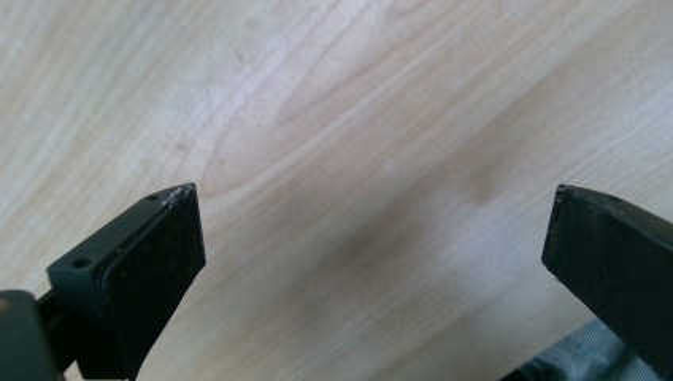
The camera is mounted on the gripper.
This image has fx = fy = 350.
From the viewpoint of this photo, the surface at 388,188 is 12.1 centimeters away.
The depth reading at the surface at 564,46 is 10.6 centimeters.
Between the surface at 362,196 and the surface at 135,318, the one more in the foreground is the surface at 135,318.
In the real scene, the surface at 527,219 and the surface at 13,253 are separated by 20.0 centimeters, point to point.
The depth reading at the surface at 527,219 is 11.9 centimeters.
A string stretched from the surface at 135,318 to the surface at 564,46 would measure 13.5 centimeters.
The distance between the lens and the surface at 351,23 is 11.1 centimeters.
